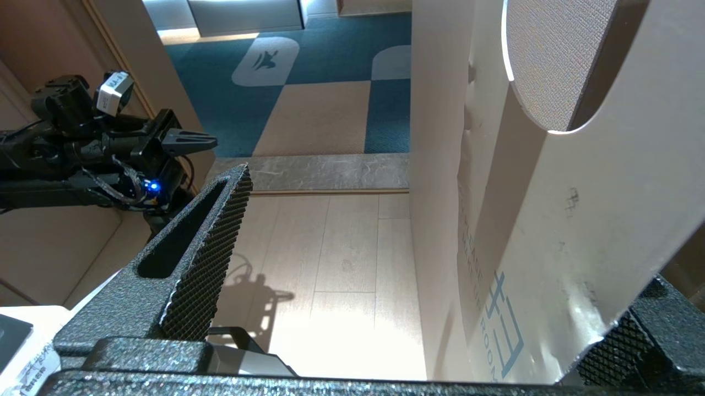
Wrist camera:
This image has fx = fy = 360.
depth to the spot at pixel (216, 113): 2.18 metres
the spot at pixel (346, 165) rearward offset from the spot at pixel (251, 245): 0.24 metres
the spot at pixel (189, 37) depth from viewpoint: 3.27 metres
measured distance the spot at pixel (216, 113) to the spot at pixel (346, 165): 1.06 metres
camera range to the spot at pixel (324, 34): 2.89 metres
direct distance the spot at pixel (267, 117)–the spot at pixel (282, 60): 0.82 metres
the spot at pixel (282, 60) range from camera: 2.63 metres
